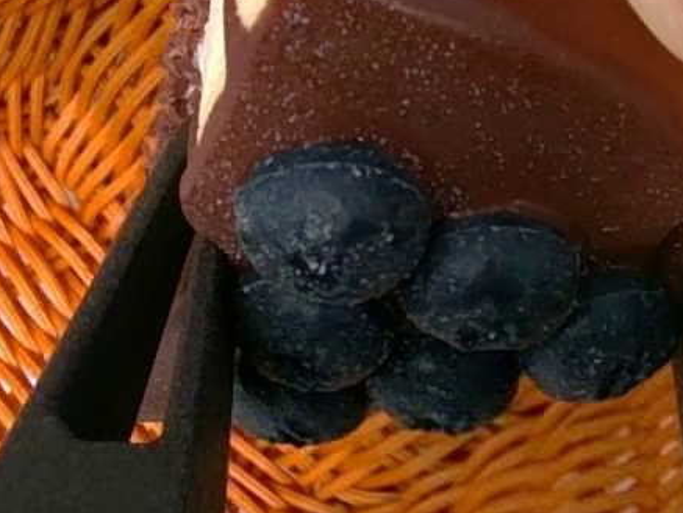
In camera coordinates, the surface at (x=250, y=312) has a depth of 112 millimeters.
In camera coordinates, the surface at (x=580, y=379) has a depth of 111 millimeters.
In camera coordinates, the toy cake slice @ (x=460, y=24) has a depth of 89 millimeters.
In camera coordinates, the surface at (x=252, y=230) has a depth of 100 millimeters.
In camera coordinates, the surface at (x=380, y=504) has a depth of 223 millimeters.
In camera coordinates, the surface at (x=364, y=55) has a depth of 91 millimeters.
